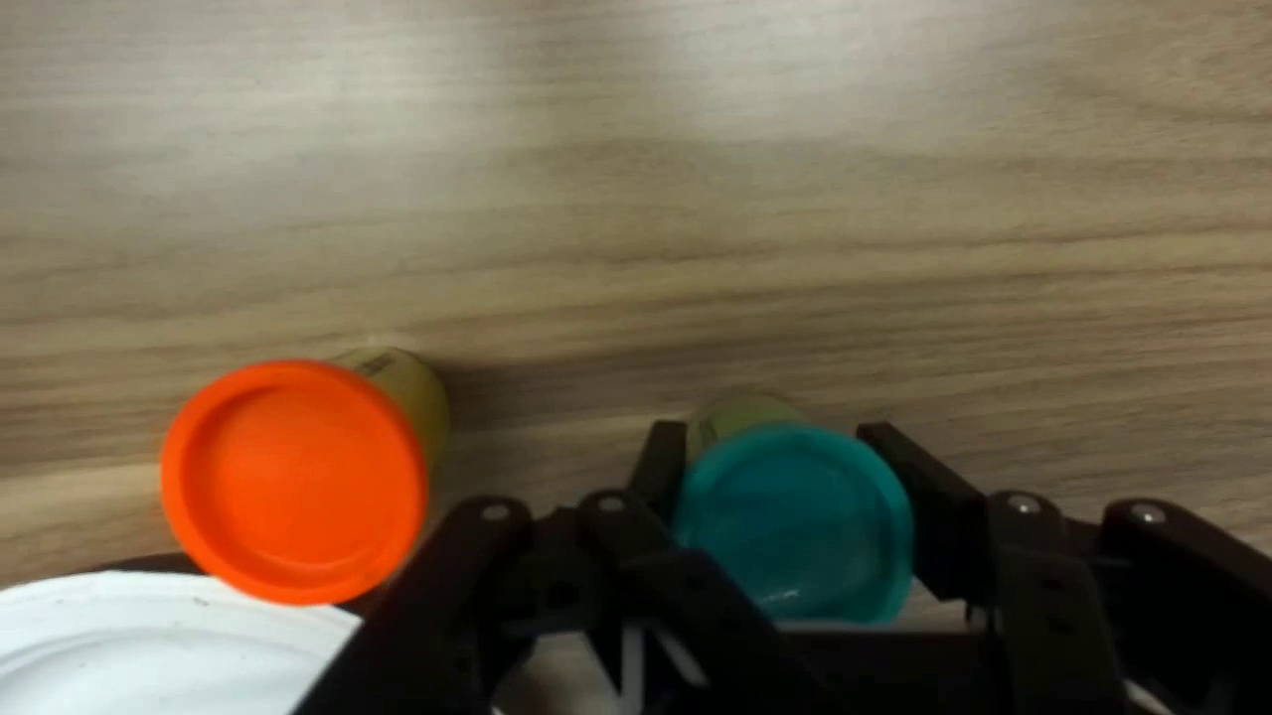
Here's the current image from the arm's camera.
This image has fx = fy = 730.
- After a horizontal flip (left swapped with right), which half of the image would the orange lid be in, left or right?
A) left
B) right
- B) right
- If you read the photo like a line of English text, does the white plate at (139, 643) come before or after the middle?
A) after
B) before
- B) before
- Which side, left or right, should the arm veer to deliberately nudge the white plate at (139, 643)?
A) right
B) left
- B) left
